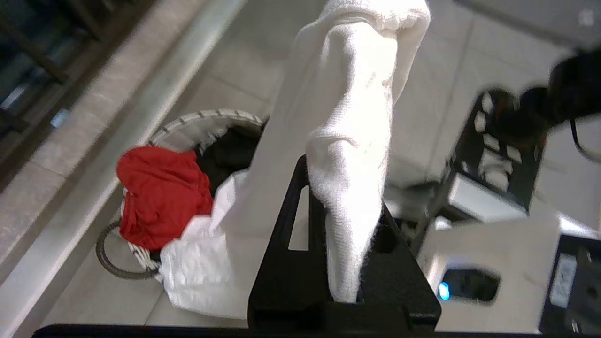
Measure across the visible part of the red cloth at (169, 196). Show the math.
True span ≈ 16.6 cm
Opposite edges: (124, 199), (210, 194)
Span in the image = √((210 − 124)² + (199 − 194)²) = 86 px
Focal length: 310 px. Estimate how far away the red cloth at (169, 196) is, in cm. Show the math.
Depth = focal length × true span ÷ span in the image = 310 × 16.6 ÷ 86 = 59.8 cm
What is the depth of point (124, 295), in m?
0.837
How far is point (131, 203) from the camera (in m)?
0.588
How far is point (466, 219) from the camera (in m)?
0.508
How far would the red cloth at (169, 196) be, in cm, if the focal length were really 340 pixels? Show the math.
Depth = focal length × true span ÷ span in the image = 340 × 16.6 ÷ 86 = 65.6 cm
